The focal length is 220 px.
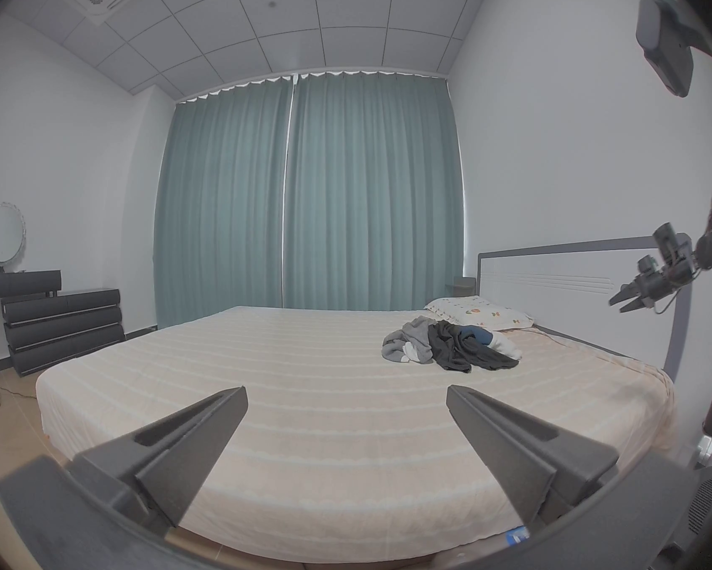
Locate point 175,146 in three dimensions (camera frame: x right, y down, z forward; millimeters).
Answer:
(-2100, -1636, 1785)

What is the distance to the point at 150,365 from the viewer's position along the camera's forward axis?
1.658 ft

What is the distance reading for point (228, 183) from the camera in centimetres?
184.6

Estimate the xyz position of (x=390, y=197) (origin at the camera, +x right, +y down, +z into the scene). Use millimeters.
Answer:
(315, -792, 1893)

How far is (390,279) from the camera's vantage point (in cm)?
194.9

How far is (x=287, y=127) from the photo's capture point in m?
1.814

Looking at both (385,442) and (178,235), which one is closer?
(385,442)

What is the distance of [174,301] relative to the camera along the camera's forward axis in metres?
1.920

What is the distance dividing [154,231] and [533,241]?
3.421 m

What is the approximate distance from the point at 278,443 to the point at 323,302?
1.637 m

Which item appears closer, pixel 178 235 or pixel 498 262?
pixel 498 262

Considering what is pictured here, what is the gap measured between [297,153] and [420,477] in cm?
230.7

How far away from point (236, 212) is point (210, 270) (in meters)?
0.633

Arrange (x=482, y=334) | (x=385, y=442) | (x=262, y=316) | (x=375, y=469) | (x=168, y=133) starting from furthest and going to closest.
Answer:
(x=168, y=133) → (x=262, y=316) → (x=482, y=334) → (x=385, y=442) → (x=375, y=469)

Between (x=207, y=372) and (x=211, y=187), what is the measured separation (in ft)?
6.837

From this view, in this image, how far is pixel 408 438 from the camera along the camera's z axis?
14.00 inches

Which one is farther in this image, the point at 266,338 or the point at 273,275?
the point at 273,275

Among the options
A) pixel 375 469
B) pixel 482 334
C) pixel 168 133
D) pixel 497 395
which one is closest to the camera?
pixel 375 469

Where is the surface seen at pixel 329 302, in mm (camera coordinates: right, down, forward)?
(-238, 154, 1953)

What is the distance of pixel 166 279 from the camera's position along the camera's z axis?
189.9 cm

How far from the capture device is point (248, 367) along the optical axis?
0.618 m

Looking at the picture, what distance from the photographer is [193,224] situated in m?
1.865

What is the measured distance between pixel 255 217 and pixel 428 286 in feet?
5.747
